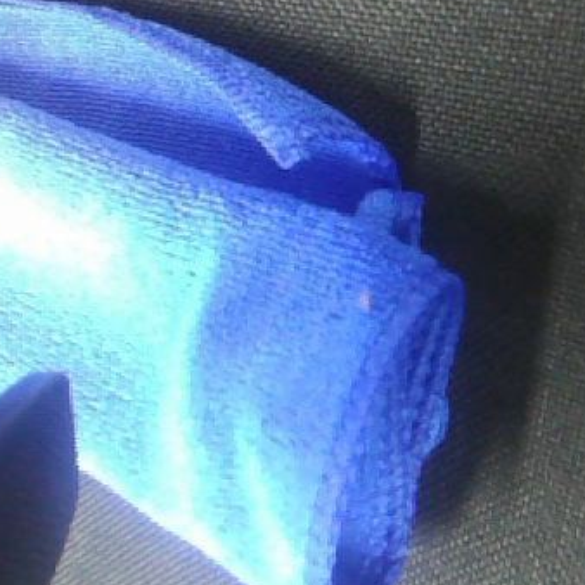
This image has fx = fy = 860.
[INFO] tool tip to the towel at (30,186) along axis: 4.7 centimetres
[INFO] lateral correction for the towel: 5.4 centimetres left
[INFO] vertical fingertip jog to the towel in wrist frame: 1.9 centimetres up
